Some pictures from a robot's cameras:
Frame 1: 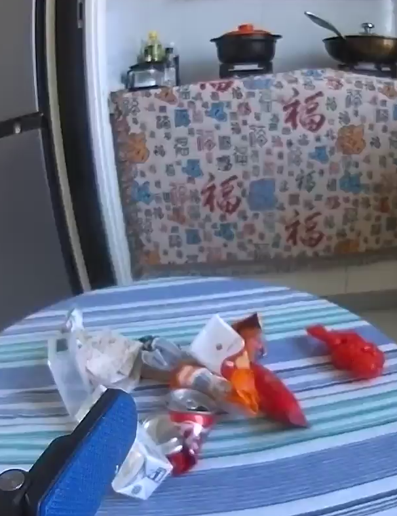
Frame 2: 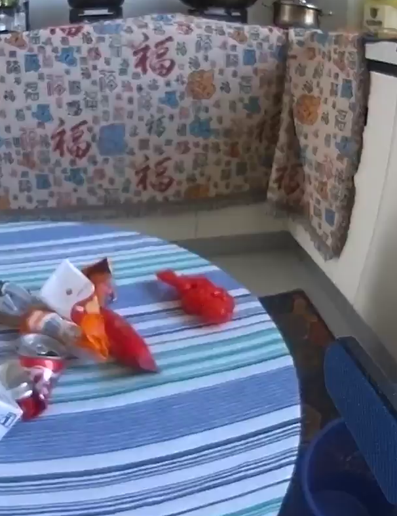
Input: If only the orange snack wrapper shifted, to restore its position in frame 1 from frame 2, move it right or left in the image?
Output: Right
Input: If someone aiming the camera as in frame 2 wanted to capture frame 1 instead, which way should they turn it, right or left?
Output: Left
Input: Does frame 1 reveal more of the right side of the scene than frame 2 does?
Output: No
